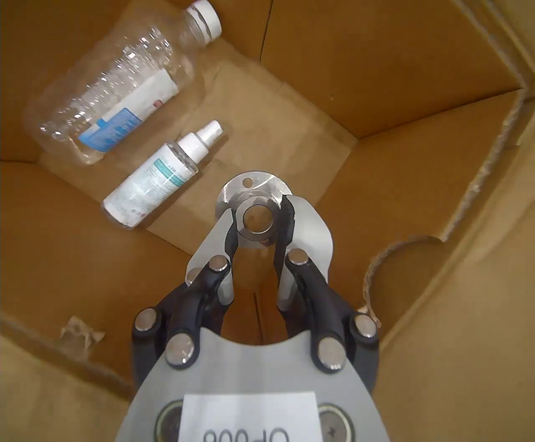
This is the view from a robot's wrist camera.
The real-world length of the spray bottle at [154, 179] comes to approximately 0.14m.
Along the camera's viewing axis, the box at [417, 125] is 0.15m out.
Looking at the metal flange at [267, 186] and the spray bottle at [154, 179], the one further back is the spray bottle.
